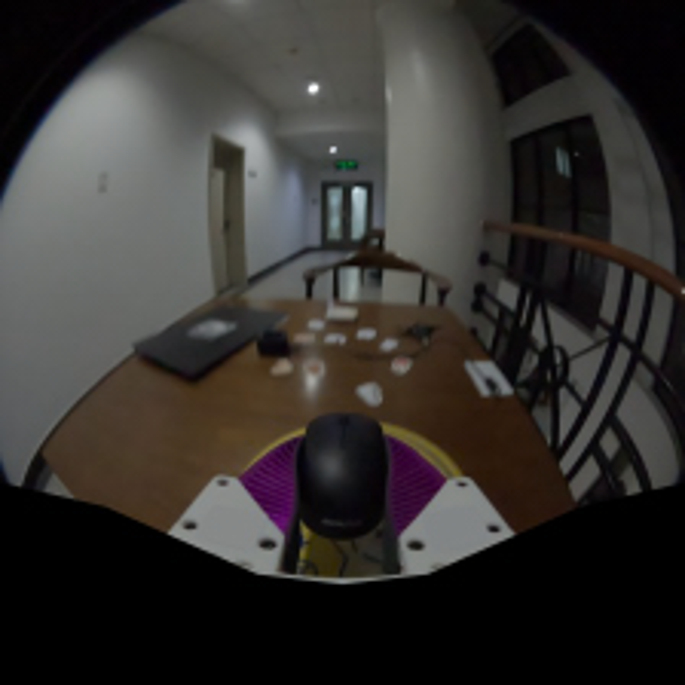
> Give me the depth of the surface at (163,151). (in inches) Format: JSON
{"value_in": 53.5}
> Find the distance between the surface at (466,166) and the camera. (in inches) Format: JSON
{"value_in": 44.6}
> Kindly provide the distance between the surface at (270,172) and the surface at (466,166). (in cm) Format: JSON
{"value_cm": 378.3}
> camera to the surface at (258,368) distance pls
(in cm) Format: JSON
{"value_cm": 41.5}
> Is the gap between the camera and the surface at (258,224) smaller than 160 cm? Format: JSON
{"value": false}
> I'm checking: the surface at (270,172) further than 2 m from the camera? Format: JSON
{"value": true}
